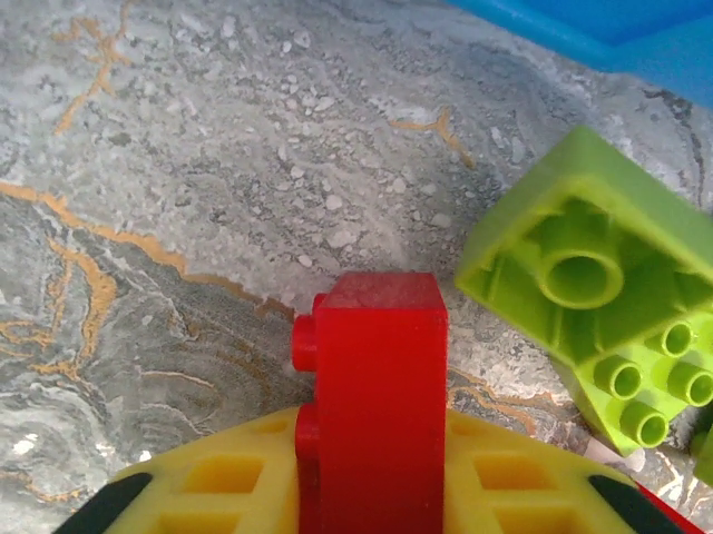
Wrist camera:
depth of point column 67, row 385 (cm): 8.5
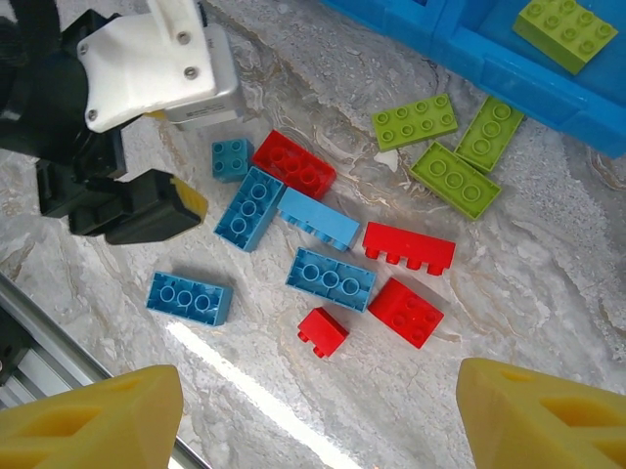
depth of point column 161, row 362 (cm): 32.8
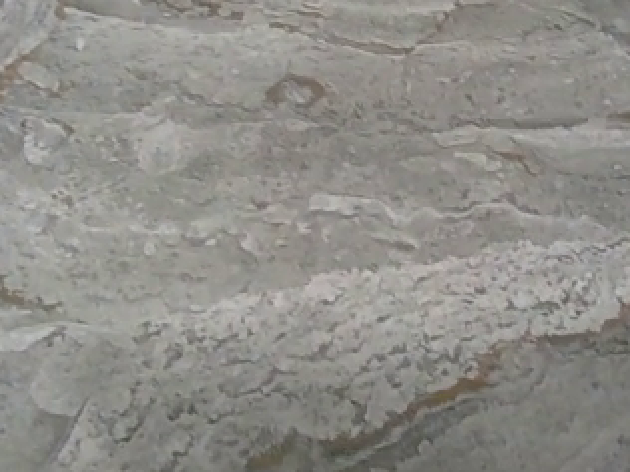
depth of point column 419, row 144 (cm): 18.7
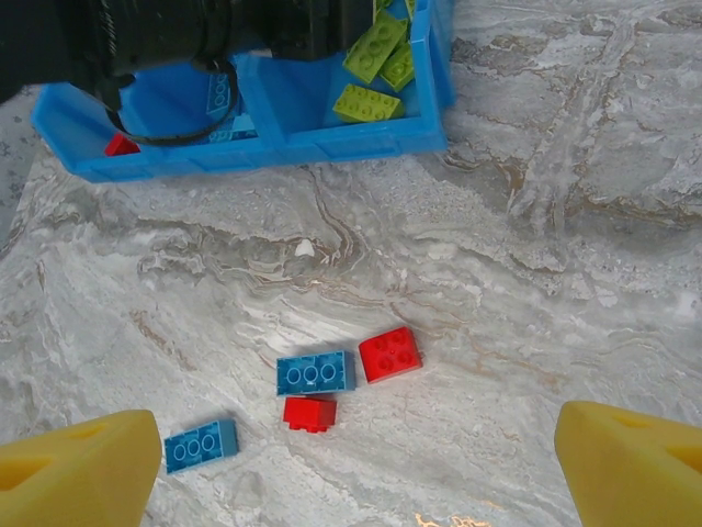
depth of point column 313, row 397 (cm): 36.4
